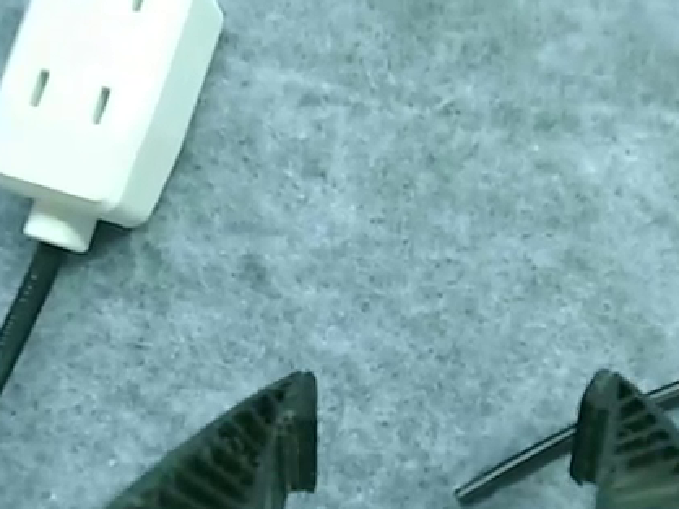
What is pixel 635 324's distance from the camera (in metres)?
0.130

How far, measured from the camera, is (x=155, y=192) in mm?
141

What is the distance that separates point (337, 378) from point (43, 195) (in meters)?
0.063

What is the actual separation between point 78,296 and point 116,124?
0.111 feet

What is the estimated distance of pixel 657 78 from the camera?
0.135 m

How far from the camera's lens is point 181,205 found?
14.2 centimetres

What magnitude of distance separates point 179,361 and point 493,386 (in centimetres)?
5.8

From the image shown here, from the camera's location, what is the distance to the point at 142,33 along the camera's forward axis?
5.25 inches

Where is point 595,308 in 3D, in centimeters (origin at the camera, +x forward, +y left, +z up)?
(13.1, -4.6, -1.0)

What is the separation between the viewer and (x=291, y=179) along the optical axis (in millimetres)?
141

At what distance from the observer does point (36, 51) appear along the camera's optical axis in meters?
0.137

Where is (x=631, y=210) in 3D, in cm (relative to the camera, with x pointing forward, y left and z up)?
(13.2, -5.4, 0.8)

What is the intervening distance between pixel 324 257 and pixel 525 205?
39 mm

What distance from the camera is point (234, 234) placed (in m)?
0.140

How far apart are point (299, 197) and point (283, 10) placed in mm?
38

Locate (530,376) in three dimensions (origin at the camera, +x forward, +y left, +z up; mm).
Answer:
(130, -34, -22)

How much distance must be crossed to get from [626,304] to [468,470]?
0.041 metres

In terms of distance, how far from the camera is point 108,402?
5.44 inches
